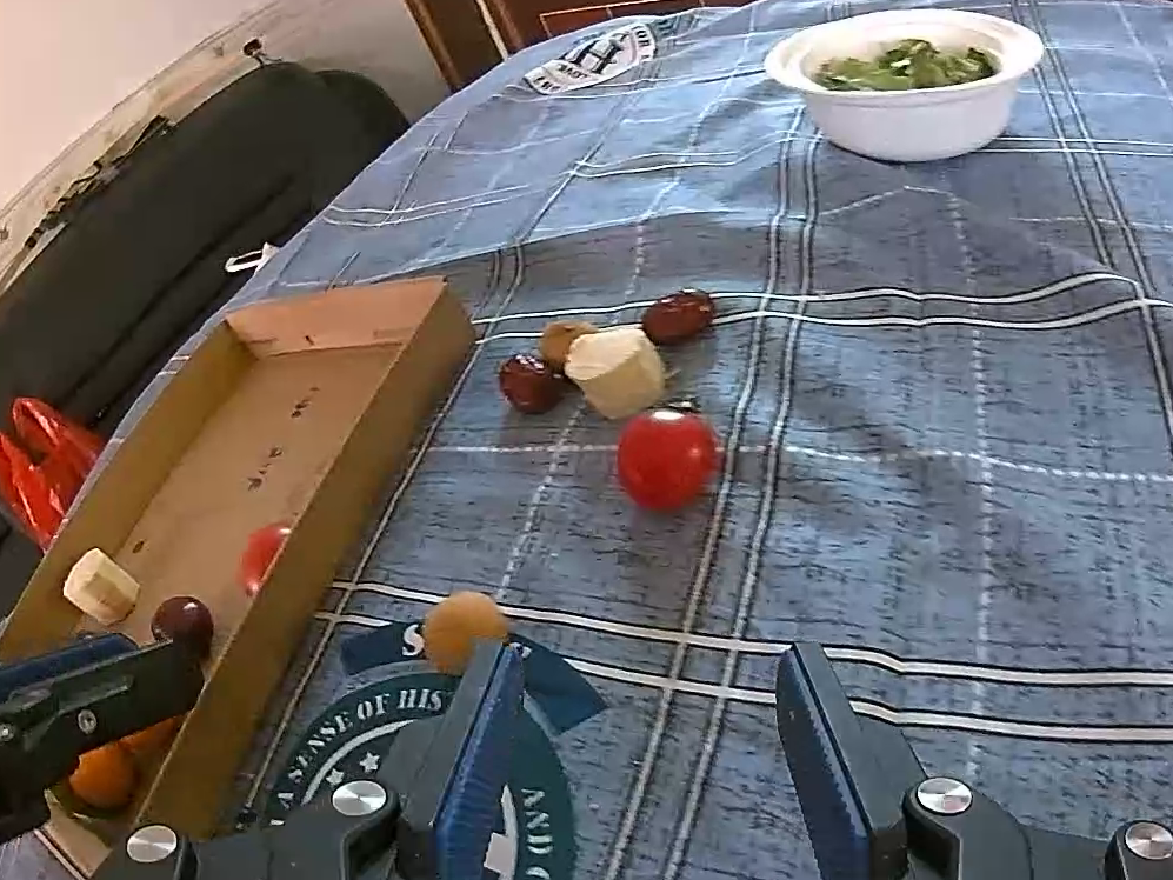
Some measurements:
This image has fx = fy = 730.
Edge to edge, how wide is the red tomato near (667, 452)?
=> 0.032 metres
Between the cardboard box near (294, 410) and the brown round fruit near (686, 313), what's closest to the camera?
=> The brown round fruit
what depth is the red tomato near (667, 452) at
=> 0.228 metres
